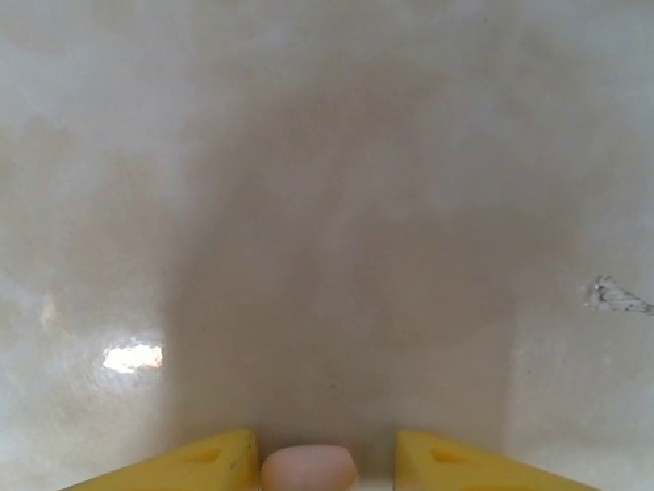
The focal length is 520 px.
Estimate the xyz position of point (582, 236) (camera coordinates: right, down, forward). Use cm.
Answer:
(3.9, -0.1, 7.9)

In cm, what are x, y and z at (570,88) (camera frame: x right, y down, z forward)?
(3.4, -2.2, 7.3)

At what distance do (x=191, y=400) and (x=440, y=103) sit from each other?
0.207ft

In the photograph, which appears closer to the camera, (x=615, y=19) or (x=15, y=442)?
(x=615, y=19)

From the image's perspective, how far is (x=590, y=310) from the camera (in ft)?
0.271

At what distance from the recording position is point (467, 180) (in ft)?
0.253

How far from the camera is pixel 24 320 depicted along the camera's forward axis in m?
0.085

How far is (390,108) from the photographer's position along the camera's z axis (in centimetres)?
7.4

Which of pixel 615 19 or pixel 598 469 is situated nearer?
pixel 615 19

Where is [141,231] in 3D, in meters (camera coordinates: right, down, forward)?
(-0.029, -0.002, 0.080)

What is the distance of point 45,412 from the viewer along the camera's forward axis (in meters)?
0.090

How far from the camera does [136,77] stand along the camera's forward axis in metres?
0.073

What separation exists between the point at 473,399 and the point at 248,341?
0.039 m

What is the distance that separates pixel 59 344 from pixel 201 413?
2.7cm

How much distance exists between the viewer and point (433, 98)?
0.242ft

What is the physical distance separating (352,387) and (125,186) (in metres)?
0.049

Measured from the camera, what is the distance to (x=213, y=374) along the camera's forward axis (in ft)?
0.286

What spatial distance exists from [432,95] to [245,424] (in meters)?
0.062

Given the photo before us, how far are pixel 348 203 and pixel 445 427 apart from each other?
4.3 centimetres

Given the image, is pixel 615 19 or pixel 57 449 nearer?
pixel 615 19

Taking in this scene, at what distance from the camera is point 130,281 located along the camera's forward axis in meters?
0.082
